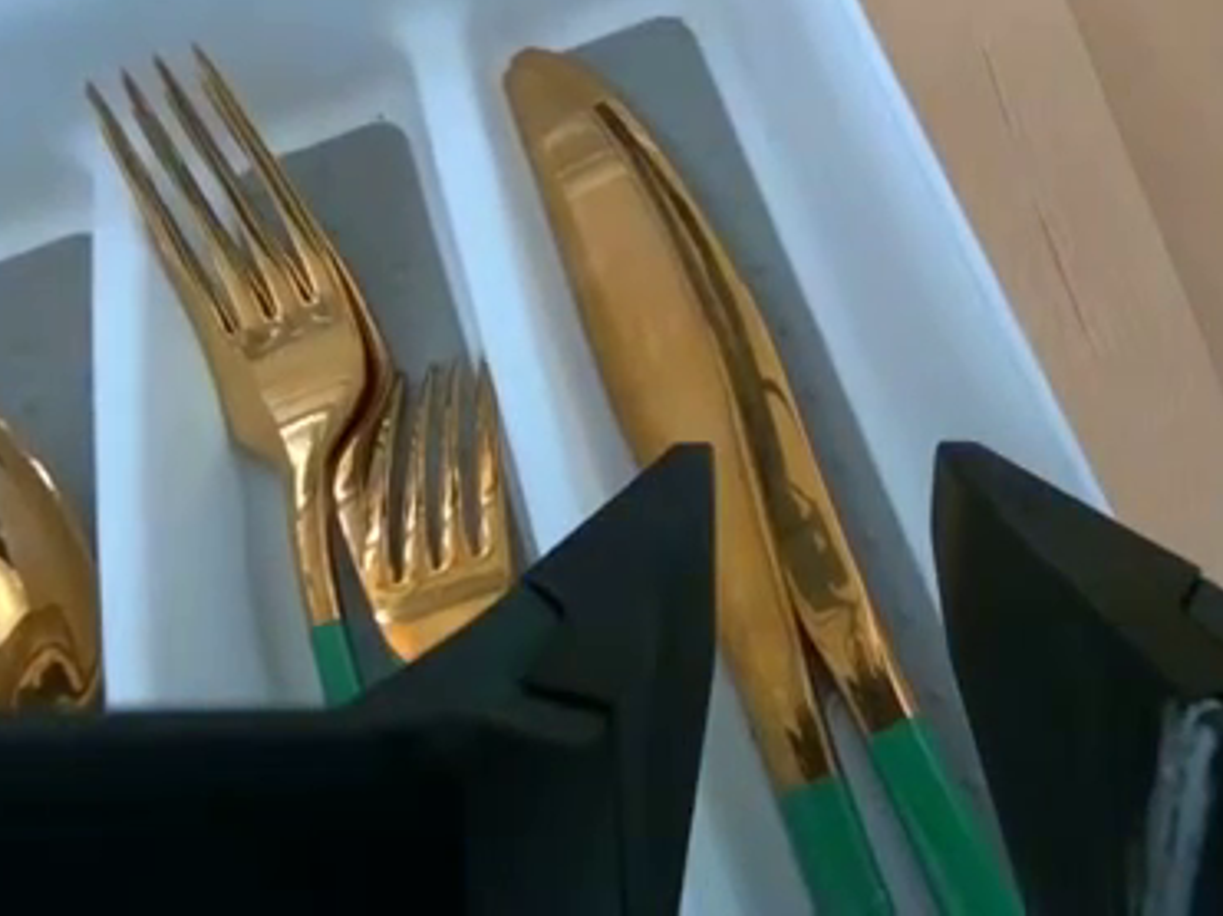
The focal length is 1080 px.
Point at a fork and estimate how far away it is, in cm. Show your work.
Position in the image: (278, 311)
Opposite edges: (217, 391), (367, 331)
Size in pixels = sqrt((367 - 217)^2 + (391 - 331)^2) = 162 px
True size ≈ 2.6 cm
Depth = focal length * true size / size in pixels = 1080 * 2.6 / 162 = 17.3 cm
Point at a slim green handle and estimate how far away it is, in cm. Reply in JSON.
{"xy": [328, 637], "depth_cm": 16.1}
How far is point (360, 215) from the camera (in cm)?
19.3
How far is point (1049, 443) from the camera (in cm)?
12.5
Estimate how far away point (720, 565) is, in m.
0.163
